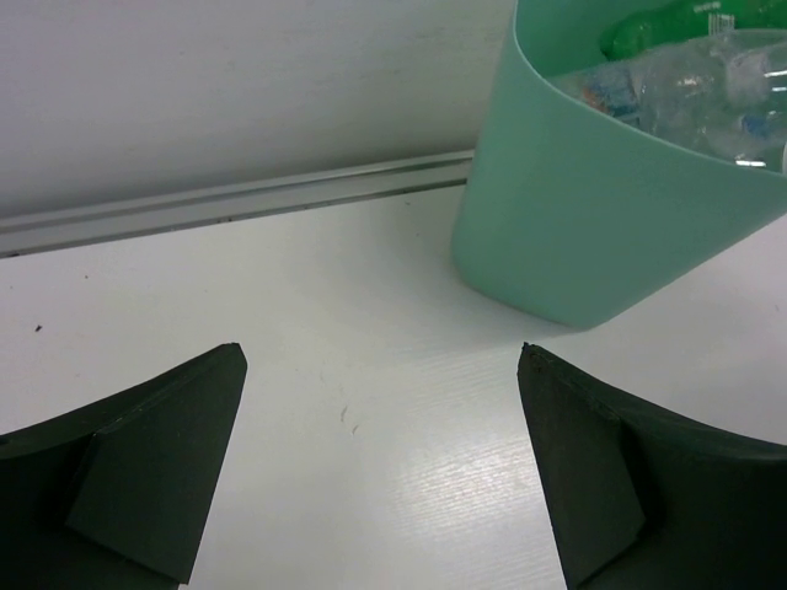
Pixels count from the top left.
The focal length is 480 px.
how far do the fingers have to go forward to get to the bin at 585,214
6.2in
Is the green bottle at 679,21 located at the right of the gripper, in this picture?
Yes
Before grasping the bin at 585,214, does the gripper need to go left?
No
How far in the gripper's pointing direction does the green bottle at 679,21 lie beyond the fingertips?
12.0in
